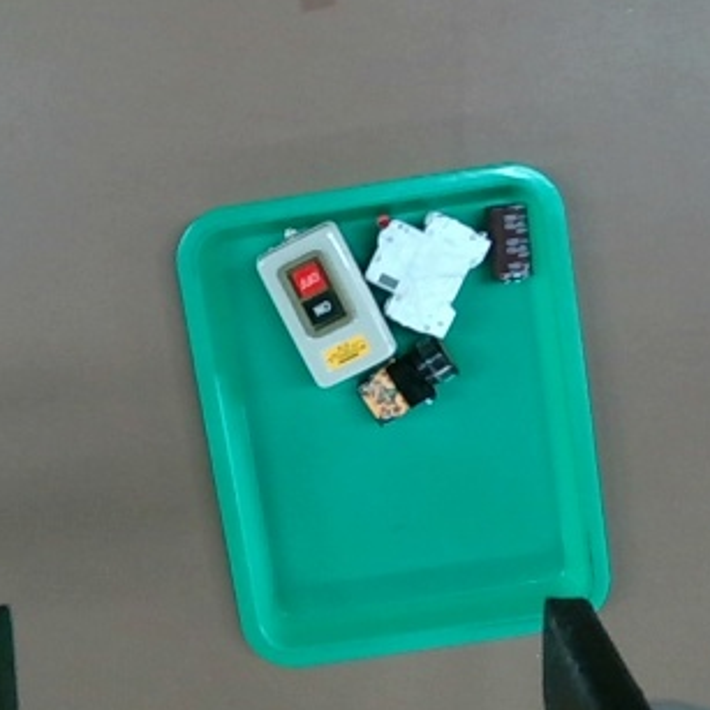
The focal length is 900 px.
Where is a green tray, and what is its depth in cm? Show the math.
Pixel: (422, 530)
Endpoints: (363, 185), (432, 647)
Size in pixels = sqrt((432 - 363)**2 + (647 - 185)**2) = 467 px
Physical size ~ 33.1 cm
Distance = focal length * physical size / size in pixels = 900 * 33.1 / 467 = 63.8 cm
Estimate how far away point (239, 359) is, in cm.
63.9
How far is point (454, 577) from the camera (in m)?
0.66
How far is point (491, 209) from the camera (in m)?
0.61
